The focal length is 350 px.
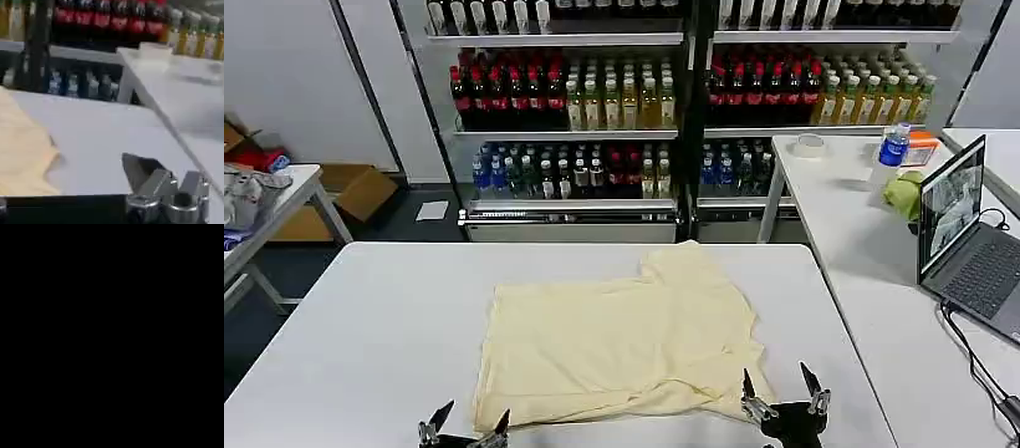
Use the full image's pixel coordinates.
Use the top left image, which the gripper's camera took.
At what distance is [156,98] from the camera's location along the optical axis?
76.0cm

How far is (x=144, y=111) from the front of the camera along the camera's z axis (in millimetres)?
659

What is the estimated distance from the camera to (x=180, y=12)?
1.434 metres

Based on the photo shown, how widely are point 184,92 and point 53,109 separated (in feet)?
1.227

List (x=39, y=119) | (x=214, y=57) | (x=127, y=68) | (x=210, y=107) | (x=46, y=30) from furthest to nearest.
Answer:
(x=214, y=57), (x=46, y=30), (x=127, y=68), (x=210, y=107), (x=39, y=119)

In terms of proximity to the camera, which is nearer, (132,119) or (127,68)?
(132,119)

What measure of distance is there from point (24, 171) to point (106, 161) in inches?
4.38

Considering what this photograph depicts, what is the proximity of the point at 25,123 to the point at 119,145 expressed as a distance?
0.137 meters

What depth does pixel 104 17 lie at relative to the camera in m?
1.373

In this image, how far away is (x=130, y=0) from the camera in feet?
4.582

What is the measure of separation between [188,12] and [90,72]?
46.8 centimetres

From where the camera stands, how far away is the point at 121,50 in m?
1.182

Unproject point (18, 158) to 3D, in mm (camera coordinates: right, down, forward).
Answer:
(-111, 55, 410)

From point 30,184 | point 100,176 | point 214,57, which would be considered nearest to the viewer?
point 30,184

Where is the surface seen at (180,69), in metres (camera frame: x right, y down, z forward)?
(0.194, -0.123, 1.074)

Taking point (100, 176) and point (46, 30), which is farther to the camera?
point (46, 30)

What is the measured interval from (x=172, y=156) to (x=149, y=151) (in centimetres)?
3.0

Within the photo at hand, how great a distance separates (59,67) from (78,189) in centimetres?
125.8

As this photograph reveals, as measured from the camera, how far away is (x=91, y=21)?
1370mm

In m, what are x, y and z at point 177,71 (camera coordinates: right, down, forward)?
(0.181, -0.118, 1.052)

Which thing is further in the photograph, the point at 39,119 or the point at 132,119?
the point at 132,119

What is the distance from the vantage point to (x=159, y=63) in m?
1.103

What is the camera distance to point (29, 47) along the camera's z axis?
1.267 m
